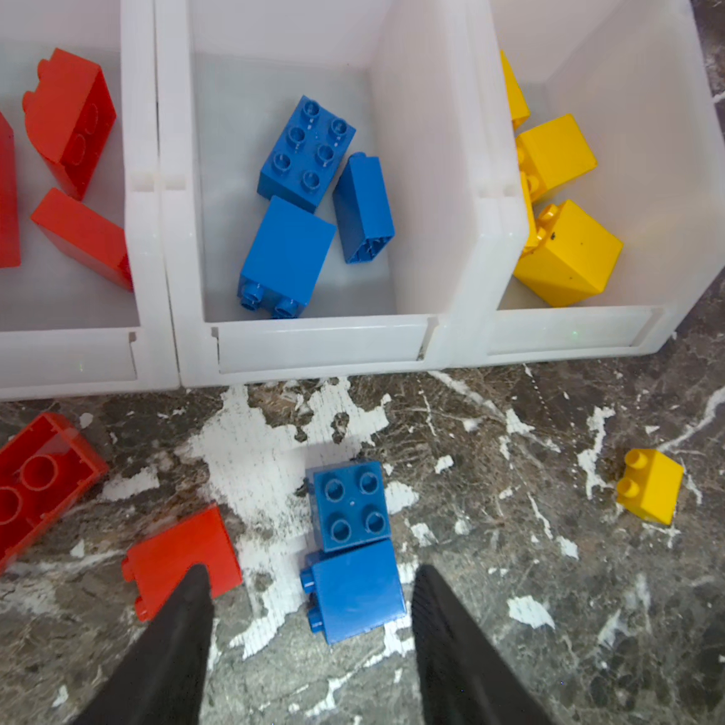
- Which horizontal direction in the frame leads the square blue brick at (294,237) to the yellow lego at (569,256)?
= right
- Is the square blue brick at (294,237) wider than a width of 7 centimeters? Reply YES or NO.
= NO
